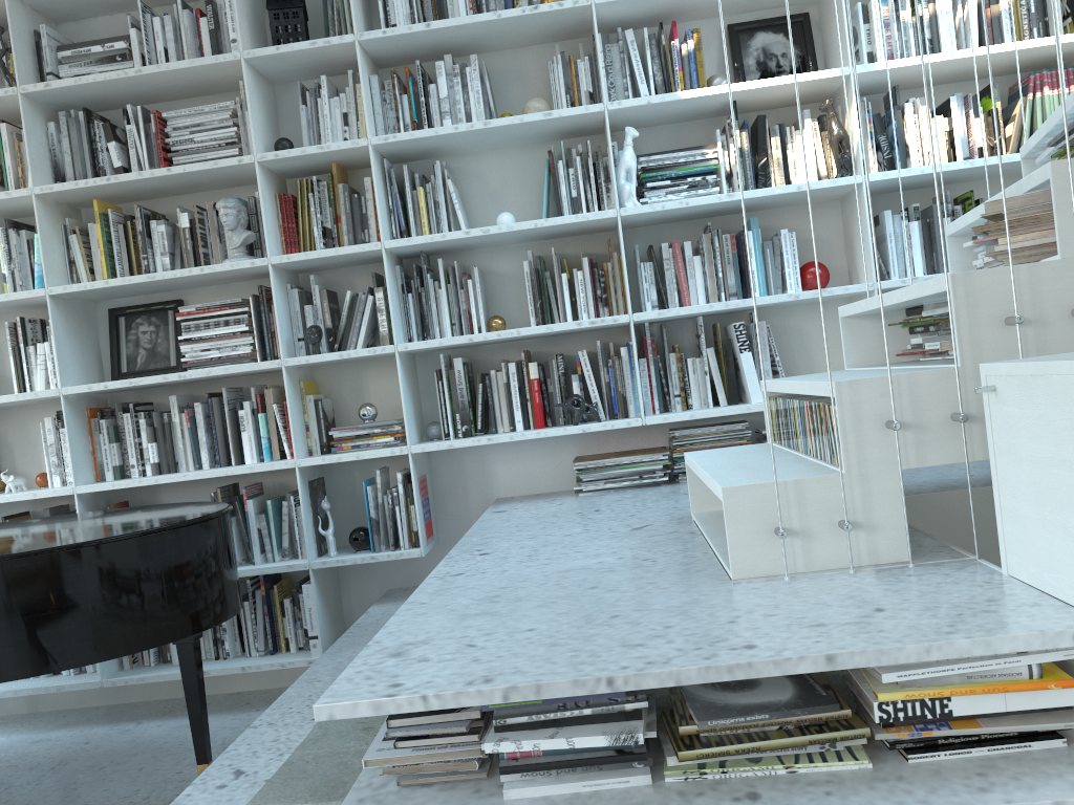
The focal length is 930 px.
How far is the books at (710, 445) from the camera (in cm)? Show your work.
Edge pixels: (671, 449), (749, 439)
Physical span ≈ 29.2 cm
Span in the image = √((749 − 671)² + (449 − 439)²) = 79 px
Depth = focal length × physical span / span in the image = 930 × 29.2 / 79 = 343.7 cm
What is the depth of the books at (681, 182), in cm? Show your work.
Edge pixels: (645, 188), (718, 179)
Physical span ≈ 27.0 cm
Span in the image = √((718 − 645)² + (188 − 179)²) = 74 px
Depth = focal length × physical span / span in the image = 930 × 27.0 / 74 = 339.3 cm
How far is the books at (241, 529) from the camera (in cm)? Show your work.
Edge pixels: (234, 497), (248, 562)
Physical span ≈ 25.7 cm
Span in the image = √((248 − 234)² + (562 − 497)²) = 66 px
Depth = focal length × physical span / span in the image = 930 × 25.7 / 66 = 362.1 cm
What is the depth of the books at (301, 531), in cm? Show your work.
Edge pixels: (297, 503), (303, 558)
Physical span ≈ 21.0 cm
Span in the image = √((303 − 297)² + (558 − 503)²) = 55 px
Depth = focal length × physical span / span in the image = 930 × 21.0 / 55 = 355.1 cm
